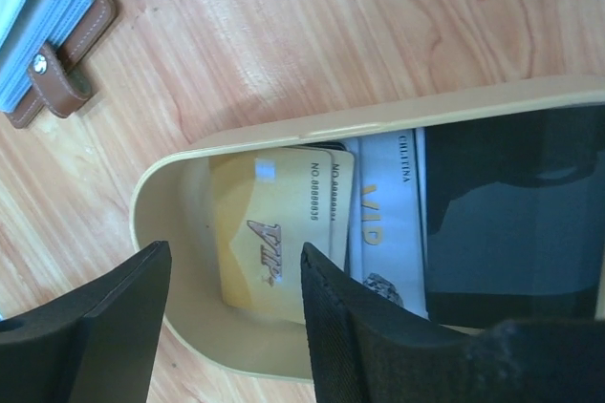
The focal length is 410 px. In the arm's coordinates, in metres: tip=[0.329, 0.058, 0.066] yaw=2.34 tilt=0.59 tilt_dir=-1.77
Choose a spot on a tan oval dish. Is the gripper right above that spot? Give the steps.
Tan oval dish: pixel (255, 345)
Where the gripper would land: (262, 214)
Offset right in the picture ≈ 0.002 m
Offset up in the picture ≈ -0.061 m
Picture right, in the arm's axes = (cos(yaw), sin(yaw)) = (cos(2.34), sin(2.34)) = (-0.696, 0.718)
Picture up, in the arm's axes = (-sin(yaw), cos(yaw)) = (-0.718, -0.696)
Move = offset right × picture right + offset up × picture up = 0.002 × (-0.696, 0.718) + (-0.061) × (-0.718, -0.696) = (0.042, 0.044) m
Target = tip + move = (0.329, 0.058) + (0.042, 0.044) = (0.371, 0.102) m
Length of the move = √(0.042² + 0.044²) = 0.061 m
Lined up (within 0.02 m)? 0.061 ≥ 0.02, so no
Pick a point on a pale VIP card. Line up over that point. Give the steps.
Pale VIP card: pixel (272, 185)
Where the gripper would land: (262, 214)
Offset right in the picture ≈ 0.005 m
Offset up in the picture ≈ 0.014 m
Picture right, in the arm's axes = (cos(yaw), sin(yaw)) = (cos(2.34), sin(2.34)) = (-0.696, 0.718)
Picture up, in the arm's axes = (-sin(yaw), cos(yaw)) = (-0.718, -0.696)
Move = offset right × picture right + offset up × picture up = 0.005 × (-0.696, 0.718) + 0.014 × (-0.718, -0.696) = (-0.014, -0.006) m
Target = tip + move = (0.329, 0.058) + (-0.014, -0.006) = (0.315, 0.052) m
Length of the move = √((-0.014)² + (-0.006)²) = 0.015 m
Lined up to begin with (within 0.02 m)? 0.015 < 0.02, so yes
